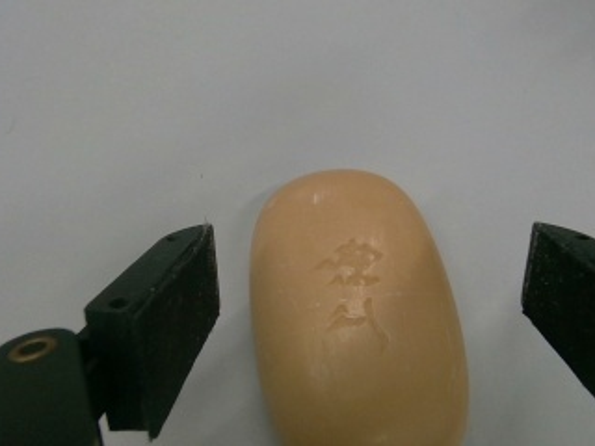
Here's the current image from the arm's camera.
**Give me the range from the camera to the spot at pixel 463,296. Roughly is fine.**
The camera sees the spot at pixel 463,296 at a depth of 5 in.

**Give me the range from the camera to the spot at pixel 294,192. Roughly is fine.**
The camera sees the spot at pixel 294,192 at a depth of 5 in.

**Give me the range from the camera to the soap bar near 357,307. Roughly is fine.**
The camera sees the soap bar near 357,307 at a depth of 4 in.

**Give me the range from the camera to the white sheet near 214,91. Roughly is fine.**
The camera sees the white sheet near 214,91 at a depth of 7 in.

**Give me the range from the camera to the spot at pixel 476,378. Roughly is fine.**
The camera sees the spot at pixel 476,378 at a depth of 5 in.

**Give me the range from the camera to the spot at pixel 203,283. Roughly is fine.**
The camera sees the spot at pixel 203,283 at a depth of 4 in.

